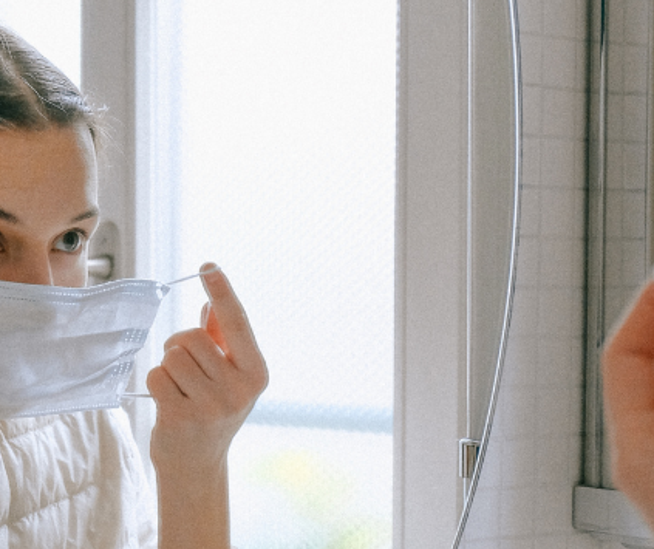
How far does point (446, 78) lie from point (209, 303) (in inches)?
8.9

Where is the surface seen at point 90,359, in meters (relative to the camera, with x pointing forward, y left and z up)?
(0.70, 0.12, -0.04)

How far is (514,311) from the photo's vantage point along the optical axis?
0.93 meters

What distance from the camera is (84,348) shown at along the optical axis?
698 millimetres

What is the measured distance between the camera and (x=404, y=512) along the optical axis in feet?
2.90

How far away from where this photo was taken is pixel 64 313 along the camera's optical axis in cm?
68

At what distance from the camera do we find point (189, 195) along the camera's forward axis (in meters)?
0.75

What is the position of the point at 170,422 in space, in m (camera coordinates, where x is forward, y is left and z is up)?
(0.75, 0.08, -0.08)

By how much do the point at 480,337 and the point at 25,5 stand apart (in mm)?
368

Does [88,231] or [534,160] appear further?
[534,160]

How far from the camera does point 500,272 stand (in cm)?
92

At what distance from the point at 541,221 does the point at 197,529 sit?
32cm

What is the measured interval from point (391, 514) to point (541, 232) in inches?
8.1

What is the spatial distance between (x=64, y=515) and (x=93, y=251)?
136 millimetres

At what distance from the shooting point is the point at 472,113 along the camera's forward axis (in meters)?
0.91

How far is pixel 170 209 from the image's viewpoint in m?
0.75

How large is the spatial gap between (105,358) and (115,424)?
4cm

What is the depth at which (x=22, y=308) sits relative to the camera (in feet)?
2.16

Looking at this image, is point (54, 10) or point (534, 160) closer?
point (54, 10)

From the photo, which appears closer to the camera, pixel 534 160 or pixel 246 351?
pixel 246 351

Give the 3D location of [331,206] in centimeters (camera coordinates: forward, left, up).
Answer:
(83, 0, 4)
